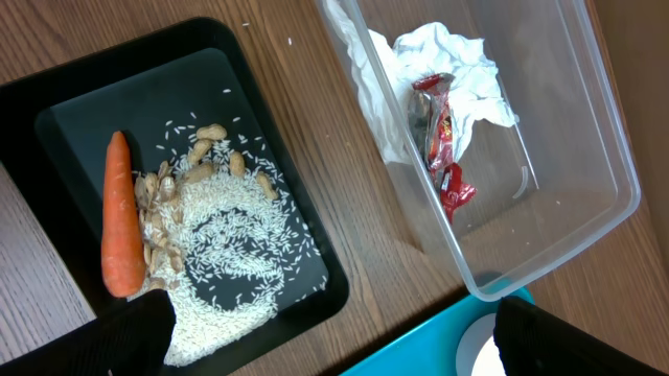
| fingertip-nearest of the black tray at (73, 125), the red wrapper at (444, 137) | The red wrapper |
| L/R of the carrot at (121, 213) w.r.t. gripper | Left |
| end effector approach distance the carrot at (121, 213) | 164 millimeters |
